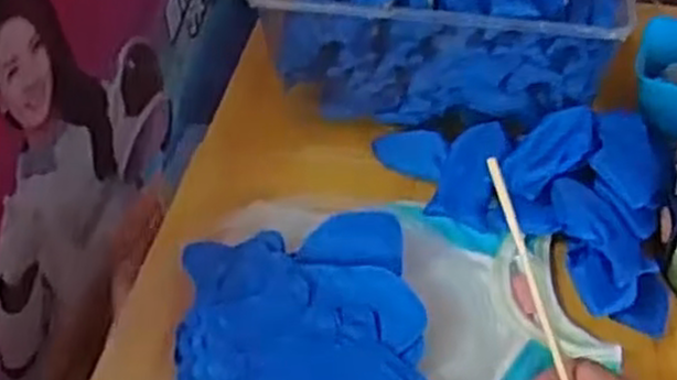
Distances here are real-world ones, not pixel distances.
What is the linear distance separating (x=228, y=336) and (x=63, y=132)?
343 mm

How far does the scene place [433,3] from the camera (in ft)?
2.177

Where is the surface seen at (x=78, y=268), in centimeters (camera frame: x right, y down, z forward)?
(-25.3, 7.5, 90.1)

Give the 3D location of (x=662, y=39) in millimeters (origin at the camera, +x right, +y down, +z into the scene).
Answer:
(288, -134, 718)

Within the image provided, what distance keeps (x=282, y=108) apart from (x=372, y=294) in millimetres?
247

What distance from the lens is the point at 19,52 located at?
732mm

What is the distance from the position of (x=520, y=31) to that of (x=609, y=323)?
0.727 ft

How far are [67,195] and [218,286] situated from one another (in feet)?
1.028

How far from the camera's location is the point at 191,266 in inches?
23.93

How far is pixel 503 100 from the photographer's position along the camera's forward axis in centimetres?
67.1

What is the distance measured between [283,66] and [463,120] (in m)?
0.156

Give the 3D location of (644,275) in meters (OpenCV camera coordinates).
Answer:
(0.222, 0.063, 0.597)

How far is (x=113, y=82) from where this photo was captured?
2.970ft

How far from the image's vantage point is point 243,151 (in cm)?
75.2

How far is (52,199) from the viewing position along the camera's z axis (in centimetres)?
82.3

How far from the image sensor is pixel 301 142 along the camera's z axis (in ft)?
2.499

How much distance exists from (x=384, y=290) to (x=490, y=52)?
202 millimetres

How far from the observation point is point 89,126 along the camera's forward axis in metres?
0.871
